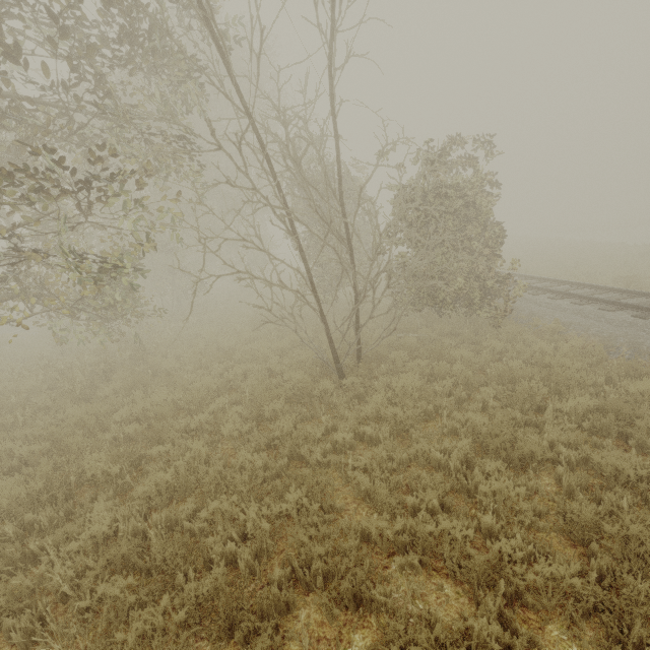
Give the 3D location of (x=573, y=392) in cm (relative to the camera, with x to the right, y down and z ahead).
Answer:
(480, 131, 628)

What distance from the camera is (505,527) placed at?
3.78 m

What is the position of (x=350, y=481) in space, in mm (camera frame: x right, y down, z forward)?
(390, 2363, 4895)

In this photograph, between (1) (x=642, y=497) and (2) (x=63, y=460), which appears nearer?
(1) (x=642, y=497)

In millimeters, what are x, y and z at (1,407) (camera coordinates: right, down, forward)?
(-8211, 2101, 8250)

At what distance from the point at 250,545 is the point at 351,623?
1.37 m

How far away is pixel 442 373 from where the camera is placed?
7.43 metres

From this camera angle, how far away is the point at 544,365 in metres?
7.45

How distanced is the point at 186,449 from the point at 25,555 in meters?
2.22

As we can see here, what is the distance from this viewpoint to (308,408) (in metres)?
7.48

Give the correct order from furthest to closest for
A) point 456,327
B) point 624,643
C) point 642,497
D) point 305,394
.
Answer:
point 456,327 > point 305,394 > point 642,497 > point 624,643

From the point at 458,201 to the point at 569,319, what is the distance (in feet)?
16.5

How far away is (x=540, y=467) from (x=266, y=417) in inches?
194

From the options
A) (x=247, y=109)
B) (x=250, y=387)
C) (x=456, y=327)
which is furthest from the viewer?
(x=456, y=327)

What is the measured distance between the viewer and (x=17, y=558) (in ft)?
13.4

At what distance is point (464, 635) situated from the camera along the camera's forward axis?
2.93 meters

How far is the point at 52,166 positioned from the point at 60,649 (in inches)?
223

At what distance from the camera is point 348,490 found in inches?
196

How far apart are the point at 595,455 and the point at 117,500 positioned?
689 cm

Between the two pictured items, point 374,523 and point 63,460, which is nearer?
point 374,523

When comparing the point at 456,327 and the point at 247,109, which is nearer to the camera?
the point at 247,109

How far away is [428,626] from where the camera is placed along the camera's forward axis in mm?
3109

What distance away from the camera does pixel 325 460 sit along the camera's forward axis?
5.39 metres
